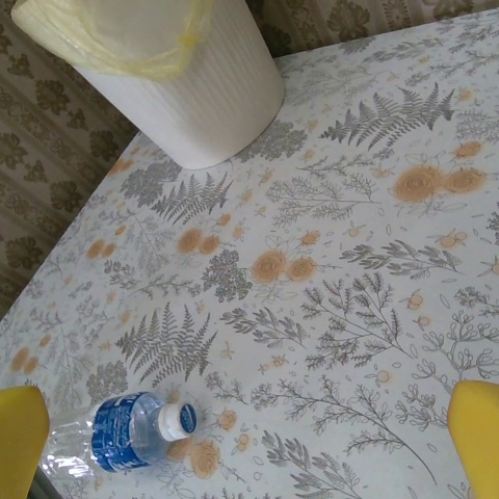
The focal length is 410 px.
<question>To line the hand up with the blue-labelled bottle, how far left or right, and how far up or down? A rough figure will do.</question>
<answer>left: 10 cm; down: 22 cm</answer>
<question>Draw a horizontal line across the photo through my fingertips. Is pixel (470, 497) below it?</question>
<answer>yes</answer>
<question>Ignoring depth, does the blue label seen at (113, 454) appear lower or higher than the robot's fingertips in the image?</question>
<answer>lower</answer>
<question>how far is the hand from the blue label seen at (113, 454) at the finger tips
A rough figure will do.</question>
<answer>31 cm</answer>
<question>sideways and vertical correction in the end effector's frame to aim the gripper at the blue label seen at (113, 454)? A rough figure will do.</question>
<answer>left: 11 cm; down: 23 cm</answer>
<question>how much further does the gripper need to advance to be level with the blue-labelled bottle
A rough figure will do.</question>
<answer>18 cm</answer>
